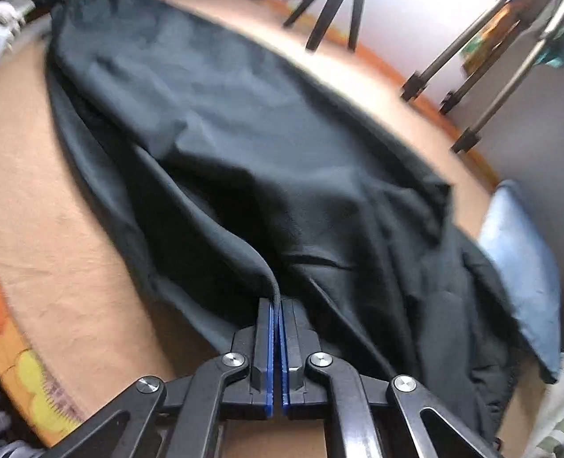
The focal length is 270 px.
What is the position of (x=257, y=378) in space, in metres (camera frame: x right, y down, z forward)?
(-0.007, 0.044, 0.072)

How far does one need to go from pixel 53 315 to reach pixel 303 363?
165 mm

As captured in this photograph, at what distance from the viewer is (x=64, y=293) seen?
0.448 ft

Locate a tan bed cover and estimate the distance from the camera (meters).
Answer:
(59, 237), 0.148 meters

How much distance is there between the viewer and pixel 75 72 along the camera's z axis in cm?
20.7

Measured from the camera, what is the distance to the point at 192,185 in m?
0.182

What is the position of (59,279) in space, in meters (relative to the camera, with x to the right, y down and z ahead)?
(-0.149, 0.034, 0.138)

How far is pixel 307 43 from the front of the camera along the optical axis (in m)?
0.325

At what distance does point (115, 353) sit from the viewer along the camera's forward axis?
13.6cm

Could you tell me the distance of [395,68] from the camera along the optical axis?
0.387 metres

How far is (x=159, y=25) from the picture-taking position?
0.918ft

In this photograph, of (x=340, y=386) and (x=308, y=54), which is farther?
(x=308, y=54)

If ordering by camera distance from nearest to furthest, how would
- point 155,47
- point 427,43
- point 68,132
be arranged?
1. point 68,132
2. point 155,47
3. point 427,43

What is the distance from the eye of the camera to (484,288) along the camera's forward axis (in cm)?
20.6

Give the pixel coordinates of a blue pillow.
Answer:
[519, 264]

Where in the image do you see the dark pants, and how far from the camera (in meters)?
(267, 140), 0.227 meters

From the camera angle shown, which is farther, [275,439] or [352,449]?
[275,439]

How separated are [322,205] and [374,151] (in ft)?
0.363

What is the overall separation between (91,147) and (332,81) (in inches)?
11.27

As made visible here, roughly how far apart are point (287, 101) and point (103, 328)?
0.255m
